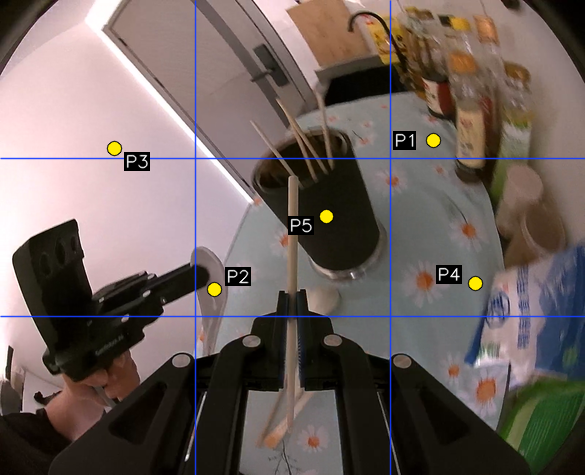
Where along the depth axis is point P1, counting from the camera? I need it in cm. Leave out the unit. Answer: 34.5
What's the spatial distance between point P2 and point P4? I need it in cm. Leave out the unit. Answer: 28.2
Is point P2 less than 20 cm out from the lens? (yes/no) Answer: yes
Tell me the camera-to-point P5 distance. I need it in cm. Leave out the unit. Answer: 20.7
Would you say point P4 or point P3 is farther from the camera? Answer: point P3
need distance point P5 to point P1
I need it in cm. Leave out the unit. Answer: 33.6
